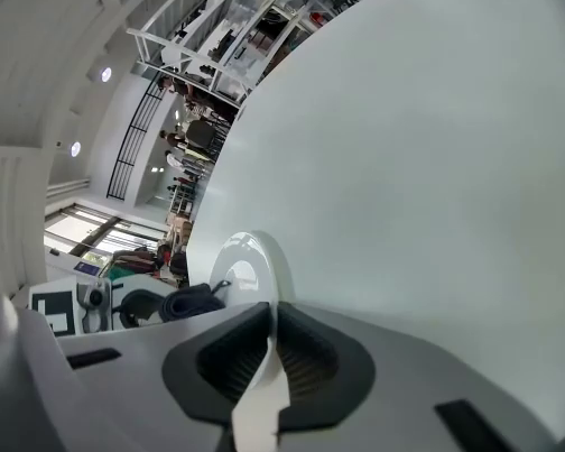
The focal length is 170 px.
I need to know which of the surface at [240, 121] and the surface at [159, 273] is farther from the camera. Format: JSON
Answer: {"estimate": "surface at [159, 273]"}
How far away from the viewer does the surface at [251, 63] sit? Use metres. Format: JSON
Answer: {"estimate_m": 1.40}
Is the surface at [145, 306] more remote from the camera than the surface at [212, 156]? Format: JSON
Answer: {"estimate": false}
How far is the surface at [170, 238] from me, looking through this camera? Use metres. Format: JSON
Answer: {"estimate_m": 2.84}
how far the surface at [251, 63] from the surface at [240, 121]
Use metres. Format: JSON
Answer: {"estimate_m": 1.78}
